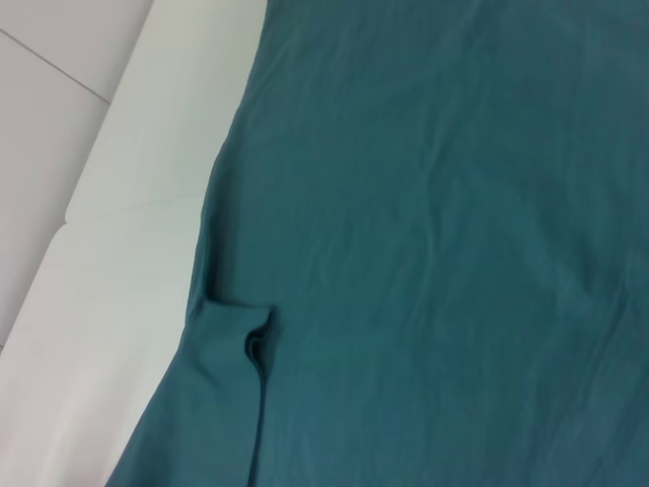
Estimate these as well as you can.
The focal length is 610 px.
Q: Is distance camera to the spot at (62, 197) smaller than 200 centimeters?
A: Yes.
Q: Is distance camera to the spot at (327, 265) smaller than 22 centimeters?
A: No.
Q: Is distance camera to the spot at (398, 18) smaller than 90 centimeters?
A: Yes.
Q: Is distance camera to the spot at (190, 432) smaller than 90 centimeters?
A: Yes.
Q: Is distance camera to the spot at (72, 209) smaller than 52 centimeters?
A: No.
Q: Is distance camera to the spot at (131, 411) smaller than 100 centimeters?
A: Yes.
